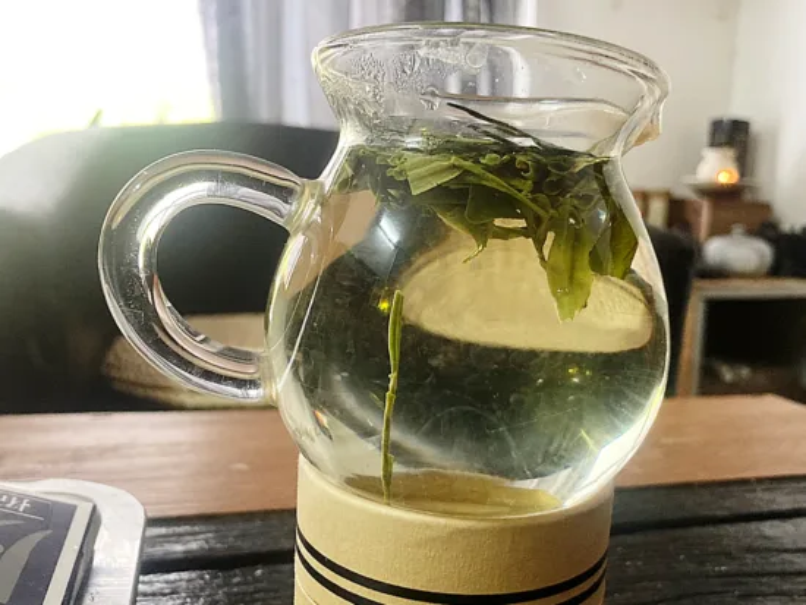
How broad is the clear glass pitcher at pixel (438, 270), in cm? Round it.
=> 11 centimetres.
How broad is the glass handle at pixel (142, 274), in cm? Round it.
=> 4 centimetres.
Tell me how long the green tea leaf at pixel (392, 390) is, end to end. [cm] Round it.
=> 4 centimetres.
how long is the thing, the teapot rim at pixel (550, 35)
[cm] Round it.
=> 8 centimetres.
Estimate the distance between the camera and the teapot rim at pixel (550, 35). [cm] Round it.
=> 30 centimetres.
